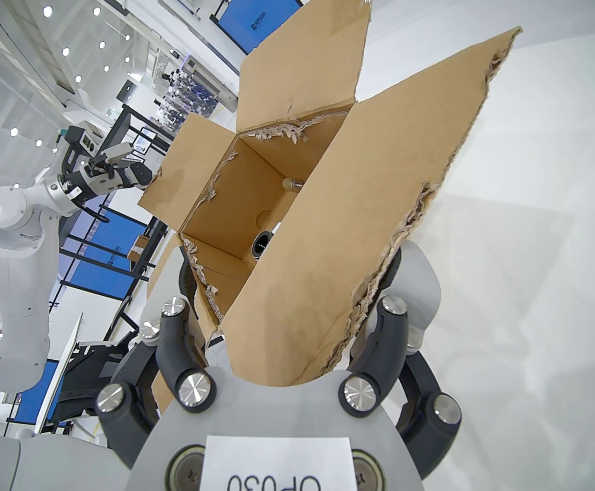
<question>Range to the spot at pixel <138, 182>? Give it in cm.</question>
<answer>Approx. 45.2 cm</answer>
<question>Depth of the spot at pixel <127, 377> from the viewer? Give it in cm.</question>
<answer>Approx. 7.4 cm</answer>
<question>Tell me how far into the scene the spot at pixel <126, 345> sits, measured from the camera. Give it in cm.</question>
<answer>Approx. 127.6 cm</answer>
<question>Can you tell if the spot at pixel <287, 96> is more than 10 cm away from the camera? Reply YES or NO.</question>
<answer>YES</answer>
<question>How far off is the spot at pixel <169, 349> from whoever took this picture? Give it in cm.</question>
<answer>Approx. 7.1 cm</answer>
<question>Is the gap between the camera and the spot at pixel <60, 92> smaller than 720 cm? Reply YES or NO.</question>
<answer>YES</answer>
